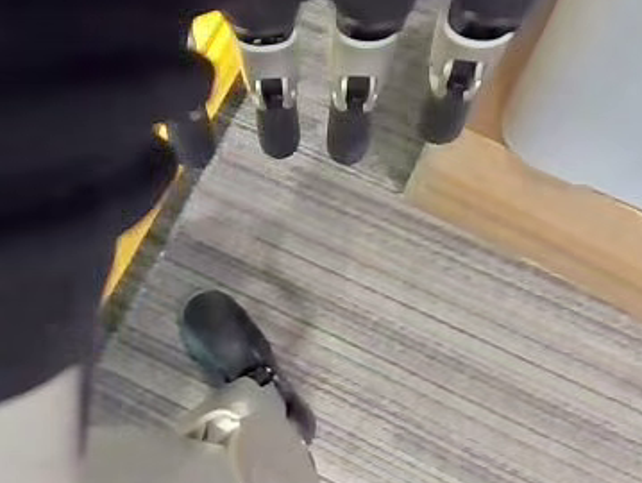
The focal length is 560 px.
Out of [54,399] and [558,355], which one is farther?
[558,355]

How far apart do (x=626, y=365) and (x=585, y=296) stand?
85mm

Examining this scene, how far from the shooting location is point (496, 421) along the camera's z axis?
64.2 centimetres

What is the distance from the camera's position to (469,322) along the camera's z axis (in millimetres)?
662

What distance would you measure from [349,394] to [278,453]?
26.7 centimetres

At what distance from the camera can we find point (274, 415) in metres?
0.421

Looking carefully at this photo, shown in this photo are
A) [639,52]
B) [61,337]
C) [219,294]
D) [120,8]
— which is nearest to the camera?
[120,8]

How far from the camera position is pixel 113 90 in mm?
66

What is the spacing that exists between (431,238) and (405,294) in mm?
74

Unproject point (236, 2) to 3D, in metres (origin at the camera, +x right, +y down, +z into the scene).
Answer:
(-0.015, -0.042, 0.096)

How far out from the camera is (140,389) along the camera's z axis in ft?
1.987

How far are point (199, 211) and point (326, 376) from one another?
0.779 feet

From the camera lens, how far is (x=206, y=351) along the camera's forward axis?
58.2cm

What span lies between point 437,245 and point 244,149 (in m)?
0.258

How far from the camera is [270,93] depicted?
19.1 cm

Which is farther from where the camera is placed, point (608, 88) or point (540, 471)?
point (540, 471)

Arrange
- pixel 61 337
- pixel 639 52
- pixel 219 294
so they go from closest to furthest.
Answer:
pixel 61 337, pixel 639 52, pixel 219 294

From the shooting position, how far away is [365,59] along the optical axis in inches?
7.31

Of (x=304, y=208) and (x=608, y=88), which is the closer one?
(x=608, y=88)

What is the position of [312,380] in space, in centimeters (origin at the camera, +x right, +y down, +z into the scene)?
(-1.1, 15.3, 62.9)

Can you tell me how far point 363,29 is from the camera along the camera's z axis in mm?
159

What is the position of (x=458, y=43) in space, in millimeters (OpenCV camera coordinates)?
(41, -59, 169)

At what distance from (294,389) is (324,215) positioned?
200 millimetres
